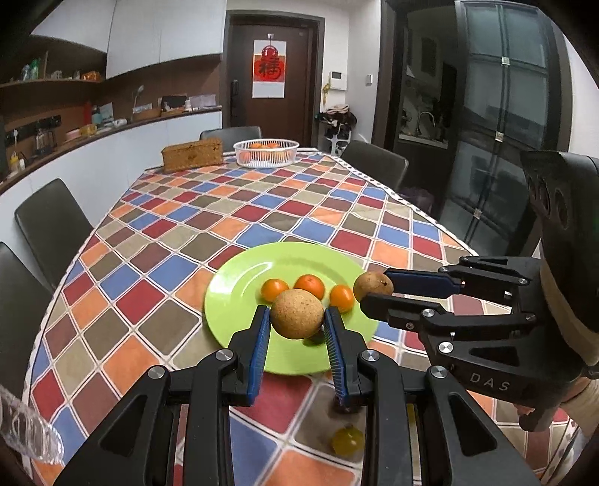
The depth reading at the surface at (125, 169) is 1416mm.
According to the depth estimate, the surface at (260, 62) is 1662mm from the camera.
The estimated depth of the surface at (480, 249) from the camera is 1072mm.
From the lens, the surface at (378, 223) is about 481mm away.
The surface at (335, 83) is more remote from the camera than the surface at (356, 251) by 1433mm.
